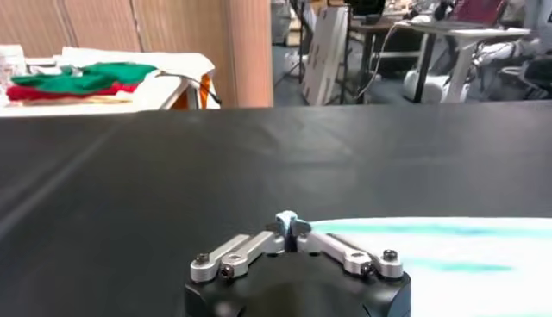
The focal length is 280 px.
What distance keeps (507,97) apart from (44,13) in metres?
3.758

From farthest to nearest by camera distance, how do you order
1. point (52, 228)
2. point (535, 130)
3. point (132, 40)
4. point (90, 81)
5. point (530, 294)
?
1. point (132, 40)
2. point (90, 81)
3. point (535, 130)
4. point (52, 228)
5. point (530, 294)

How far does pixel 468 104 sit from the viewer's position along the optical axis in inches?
19.91

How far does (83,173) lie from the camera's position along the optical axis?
0.340 meters

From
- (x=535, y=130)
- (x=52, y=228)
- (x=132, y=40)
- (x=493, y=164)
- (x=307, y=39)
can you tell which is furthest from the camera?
(x=307, y=39)

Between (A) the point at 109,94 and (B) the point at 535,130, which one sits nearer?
(B) the point at 535,130

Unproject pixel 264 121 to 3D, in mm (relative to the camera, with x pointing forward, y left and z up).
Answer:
(459, 20, 61)

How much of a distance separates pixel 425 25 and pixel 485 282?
69.27 inches

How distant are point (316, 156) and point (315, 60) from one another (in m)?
2.565

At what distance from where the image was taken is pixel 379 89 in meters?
3.269

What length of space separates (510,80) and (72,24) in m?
3.624

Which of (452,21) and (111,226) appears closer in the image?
(111,226)

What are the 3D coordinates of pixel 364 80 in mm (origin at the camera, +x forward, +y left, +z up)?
(2146, -667, 601)

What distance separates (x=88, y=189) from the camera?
12.31 inches

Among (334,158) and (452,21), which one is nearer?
(334,158)

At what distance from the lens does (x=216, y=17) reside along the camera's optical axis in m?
1.621

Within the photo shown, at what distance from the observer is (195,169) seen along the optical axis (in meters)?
0.345

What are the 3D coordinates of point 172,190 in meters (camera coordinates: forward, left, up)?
(0.308, 0.113, -0.034)

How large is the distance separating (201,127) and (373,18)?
2.345 meters

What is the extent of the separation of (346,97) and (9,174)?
2217 mm

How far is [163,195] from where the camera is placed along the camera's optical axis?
303 mm

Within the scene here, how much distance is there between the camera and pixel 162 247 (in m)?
0.241

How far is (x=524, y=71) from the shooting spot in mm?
1689
